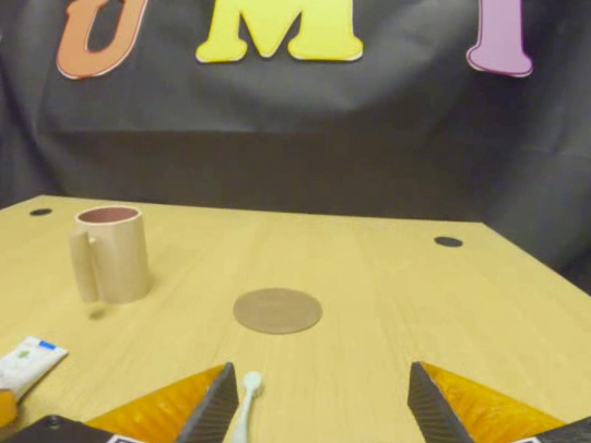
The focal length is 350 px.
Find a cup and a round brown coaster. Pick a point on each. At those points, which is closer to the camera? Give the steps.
Cup: pixel (109, 228), depth ≈ 29.9 cm
Round brown coaster: pixel (274, 310), depth ≈ 34.4 cm
Comparison: 29.9 < 34.4
Answer: cup
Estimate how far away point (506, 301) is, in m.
0.38
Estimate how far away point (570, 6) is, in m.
0.52
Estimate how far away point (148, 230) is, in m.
0.55
